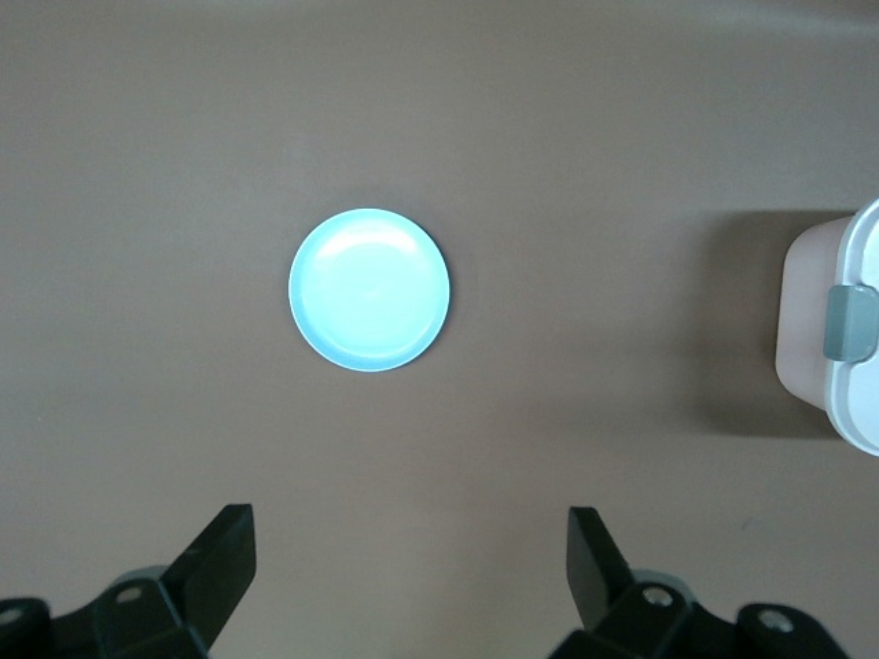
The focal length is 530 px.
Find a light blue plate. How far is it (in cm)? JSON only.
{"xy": [368, 290], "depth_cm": 61.9}
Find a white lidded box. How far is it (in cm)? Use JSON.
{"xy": [838, 323], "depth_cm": 45.1}
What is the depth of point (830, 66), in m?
0.56
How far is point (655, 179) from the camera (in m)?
0.59
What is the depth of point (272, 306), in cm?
63.4
